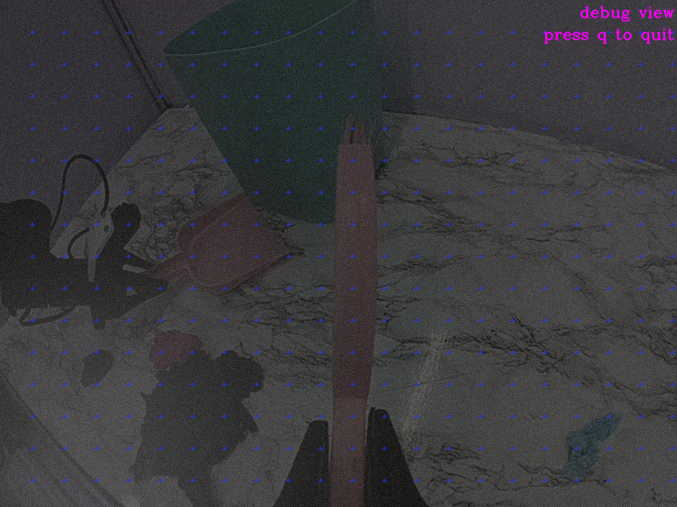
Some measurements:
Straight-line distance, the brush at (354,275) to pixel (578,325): 0.375 metres.
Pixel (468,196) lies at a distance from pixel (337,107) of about 0.221 metres.
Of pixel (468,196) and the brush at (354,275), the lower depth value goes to the brush at (354,275).
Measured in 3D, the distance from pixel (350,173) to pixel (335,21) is 0.270 metres.
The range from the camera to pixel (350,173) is 0.091 metres.
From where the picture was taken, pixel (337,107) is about 0.353 metres away.
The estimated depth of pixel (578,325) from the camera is 0.331 metres.
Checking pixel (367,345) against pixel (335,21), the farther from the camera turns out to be pixel (335,21).
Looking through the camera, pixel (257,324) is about 0.415 metres away.
